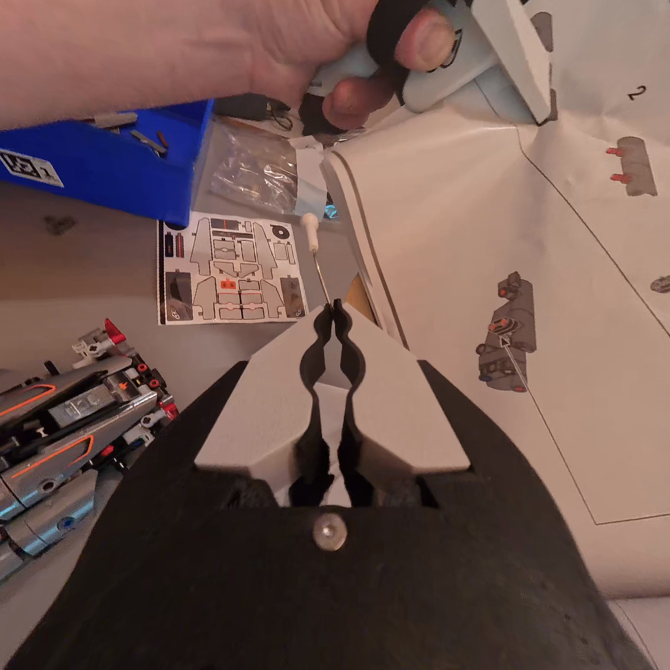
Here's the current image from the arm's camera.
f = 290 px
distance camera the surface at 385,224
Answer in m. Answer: 0.155 m from the camera.
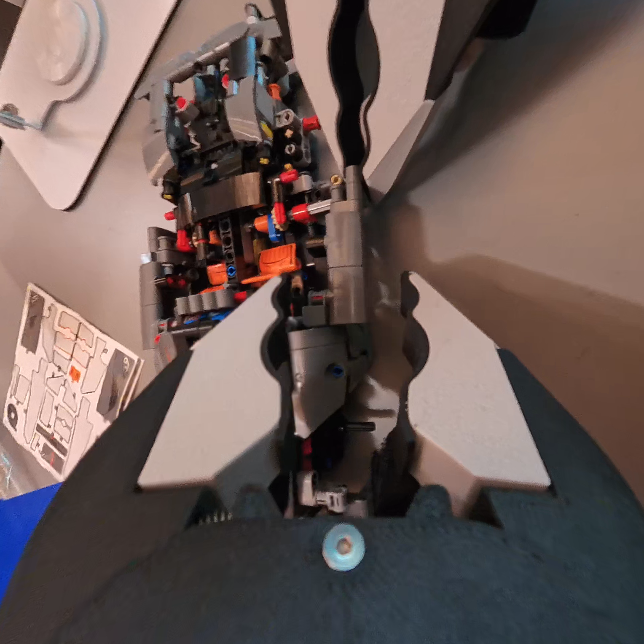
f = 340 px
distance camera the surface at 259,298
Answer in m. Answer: 0.115 m from the camera.
